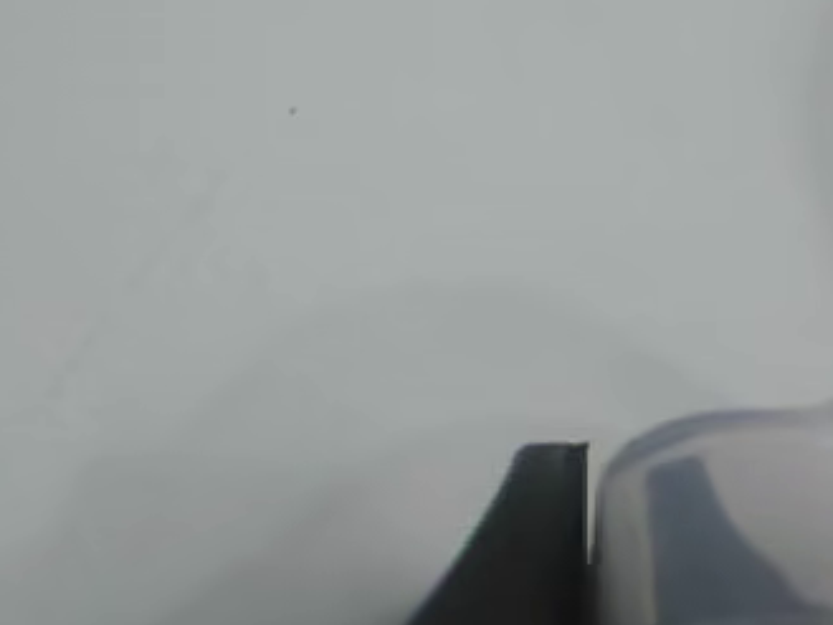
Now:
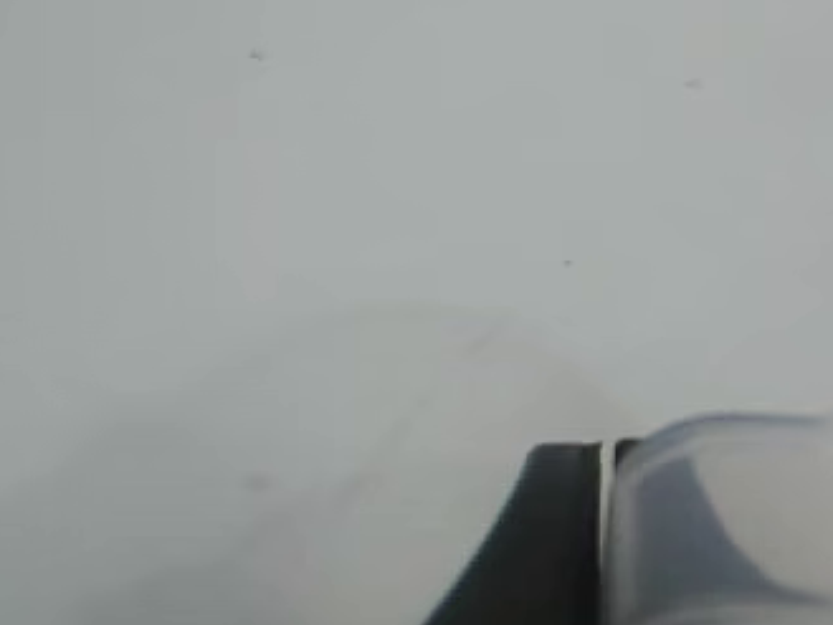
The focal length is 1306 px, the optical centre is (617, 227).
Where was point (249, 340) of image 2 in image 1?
out of view
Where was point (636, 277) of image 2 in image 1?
[386, 113]
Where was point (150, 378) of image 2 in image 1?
out of view
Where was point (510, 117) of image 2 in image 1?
out of view
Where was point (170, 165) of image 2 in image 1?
out of view
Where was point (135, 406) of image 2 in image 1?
out of view
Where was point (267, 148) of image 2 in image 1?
out of view
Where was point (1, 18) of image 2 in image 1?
out of view
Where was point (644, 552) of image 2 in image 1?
on the gripper
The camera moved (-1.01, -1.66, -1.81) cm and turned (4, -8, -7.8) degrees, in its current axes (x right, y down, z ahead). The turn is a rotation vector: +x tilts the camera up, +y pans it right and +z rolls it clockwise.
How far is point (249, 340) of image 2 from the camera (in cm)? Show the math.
In image 1: out of view, so can't triangulate
Estimated depth ≈ 23.8 cm
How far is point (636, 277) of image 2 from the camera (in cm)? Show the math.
In image 1: (386, 113)
Lens distortion: small
Without the rotation = (386, 113) rotated by (-4, 8, 7.8) degrees = (582, 188)
Parallax in y = 188 − 277 = -89 px
Pixels from centre = 188 − 227 = -39 px
Depth = (focal length × move down − pixels from centre × move ahead) / parallax = (1306 × (-1.66) − (-39) × (-1.81)) / (-89) = (-2167.96 − 70.59) / (-89) = -2238.55 / (-89) = 25.2 cm
